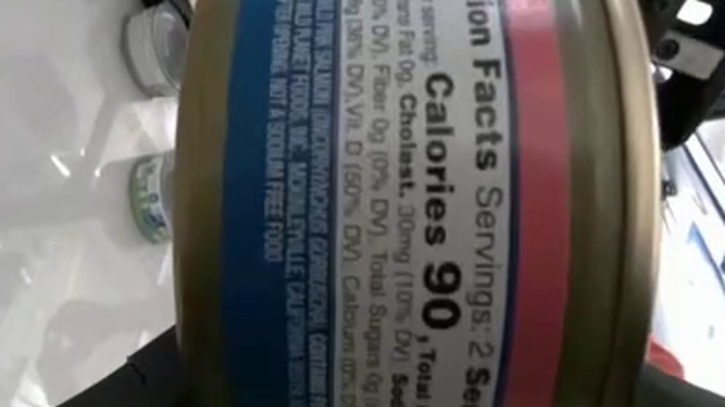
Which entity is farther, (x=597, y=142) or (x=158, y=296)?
(x=158, y=296)

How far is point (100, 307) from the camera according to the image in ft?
1.48

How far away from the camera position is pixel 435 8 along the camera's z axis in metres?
0.06

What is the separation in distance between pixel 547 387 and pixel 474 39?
0.04 m

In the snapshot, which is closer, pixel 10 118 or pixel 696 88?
pixel 696 88

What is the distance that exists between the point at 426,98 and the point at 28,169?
40.8 cm

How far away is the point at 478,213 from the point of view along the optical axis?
0.190 ft

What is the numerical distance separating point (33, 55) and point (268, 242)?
1.429ft

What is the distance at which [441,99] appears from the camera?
5.9 centimetres

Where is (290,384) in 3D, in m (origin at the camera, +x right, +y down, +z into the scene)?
(-0.008, 0.019, 0.061)

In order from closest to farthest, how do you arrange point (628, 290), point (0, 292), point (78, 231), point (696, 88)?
1. point (628, 290)
2. point (696, 88)
3. point (0, 292)
4. point (78, 231)

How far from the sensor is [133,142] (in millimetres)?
533

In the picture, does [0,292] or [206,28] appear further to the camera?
[0,292]

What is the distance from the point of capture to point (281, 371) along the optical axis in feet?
0.20

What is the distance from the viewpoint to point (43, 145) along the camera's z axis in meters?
0.41

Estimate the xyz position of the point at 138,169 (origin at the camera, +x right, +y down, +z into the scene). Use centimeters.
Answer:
(-20.3, -3.1, 52.2)

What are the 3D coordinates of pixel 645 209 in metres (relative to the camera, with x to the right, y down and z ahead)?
(0.026, 0.001, 0.057)

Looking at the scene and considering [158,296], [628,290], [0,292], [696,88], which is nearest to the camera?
[628,290]

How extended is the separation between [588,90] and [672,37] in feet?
0.48

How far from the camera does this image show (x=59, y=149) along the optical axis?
425 millimetres

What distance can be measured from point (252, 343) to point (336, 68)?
29 mm

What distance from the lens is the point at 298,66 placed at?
6.1cm
